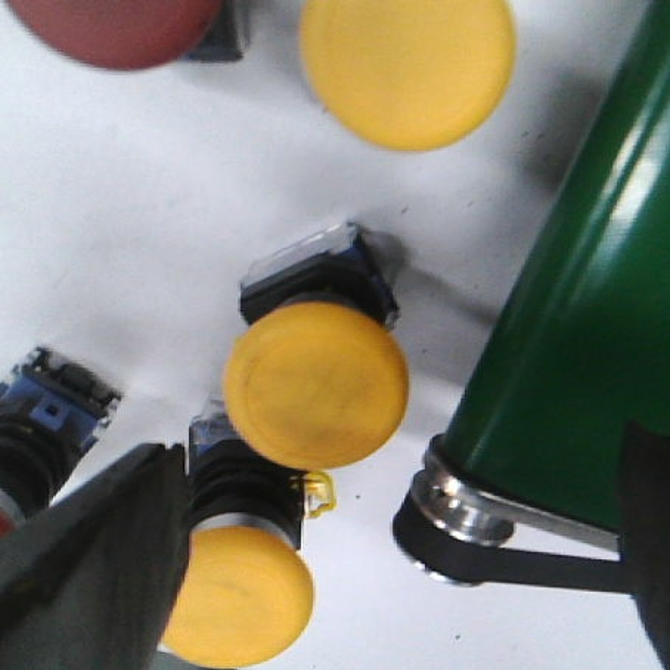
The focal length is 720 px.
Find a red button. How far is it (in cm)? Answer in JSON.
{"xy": [104, 33], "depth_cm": 12.3}
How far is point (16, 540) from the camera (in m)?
0.08
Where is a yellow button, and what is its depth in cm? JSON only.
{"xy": [412, 73], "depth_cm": 12.8}
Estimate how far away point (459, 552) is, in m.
0.17
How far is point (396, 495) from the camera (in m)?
0.25
